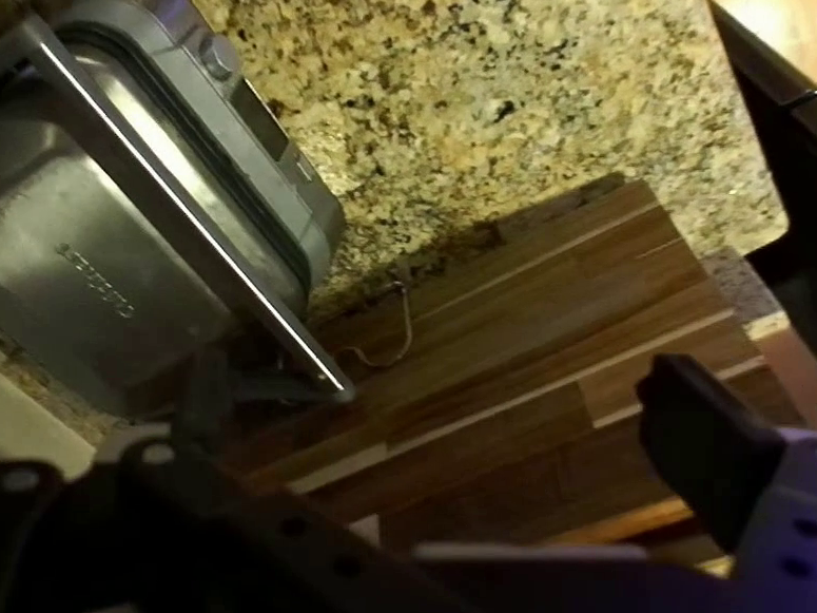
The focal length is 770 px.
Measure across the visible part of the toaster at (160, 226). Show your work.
True span ≈ 27.8 cm
Endpoints: (23, 348), (277, 123)
Apparent span = √((277 - 23)² + (348 - 123)²) = 339 px
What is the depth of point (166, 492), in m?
0.106
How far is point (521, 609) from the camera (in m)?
0.087
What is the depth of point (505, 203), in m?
0.706
